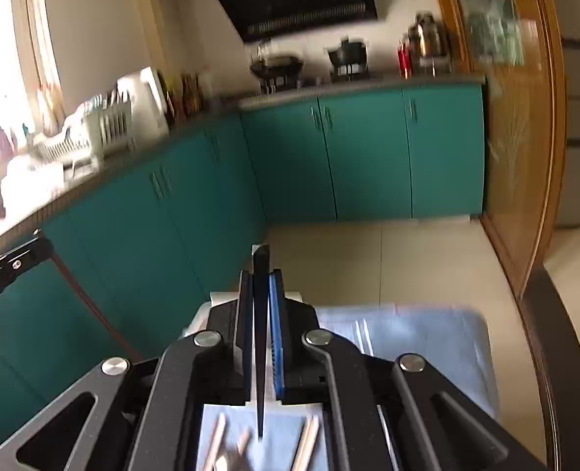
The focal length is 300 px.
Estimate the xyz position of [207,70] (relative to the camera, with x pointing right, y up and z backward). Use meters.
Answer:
(-0.477, 0.971, -1.545)

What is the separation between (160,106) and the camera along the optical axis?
0.982m

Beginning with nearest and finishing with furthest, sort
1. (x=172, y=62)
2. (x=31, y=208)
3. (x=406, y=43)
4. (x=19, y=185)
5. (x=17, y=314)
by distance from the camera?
1. (x=17, y=314)
2. (x=31, y=208)
3. (x=19, y=185)
4. (x=406, y=43)
5. (x=172, y=62)

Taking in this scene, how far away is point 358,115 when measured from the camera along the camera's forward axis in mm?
1358

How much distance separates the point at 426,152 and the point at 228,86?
137.9cm

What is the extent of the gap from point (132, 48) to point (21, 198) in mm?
1221

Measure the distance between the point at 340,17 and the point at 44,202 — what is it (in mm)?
1753

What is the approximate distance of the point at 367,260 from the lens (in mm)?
1442

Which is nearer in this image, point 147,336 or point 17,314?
point 17,314

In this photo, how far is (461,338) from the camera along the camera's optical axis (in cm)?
42.2

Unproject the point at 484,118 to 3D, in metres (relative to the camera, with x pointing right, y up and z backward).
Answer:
(1.008, 0.551, -1.216)

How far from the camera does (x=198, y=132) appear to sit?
3.781ft

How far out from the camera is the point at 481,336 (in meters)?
0.420

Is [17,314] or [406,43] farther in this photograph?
[406,43]

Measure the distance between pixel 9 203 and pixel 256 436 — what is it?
921 millimetres

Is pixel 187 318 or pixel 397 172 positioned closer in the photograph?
pixel 187 318

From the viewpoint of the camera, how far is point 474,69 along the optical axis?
122.3 cm

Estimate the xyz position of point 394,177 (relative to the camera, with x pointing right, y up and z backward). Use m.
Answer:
(0.545, 0.291, -1.486)

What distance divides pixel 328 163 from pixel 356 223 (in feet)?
1.311

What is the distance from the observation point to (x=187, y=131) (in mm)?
1084

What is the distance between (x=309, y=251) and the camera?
159.5 cm

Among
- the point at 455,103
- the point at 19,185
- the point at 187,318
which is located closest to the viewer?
the point at 19,185

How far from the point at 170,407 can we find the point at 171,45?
82.18 inches
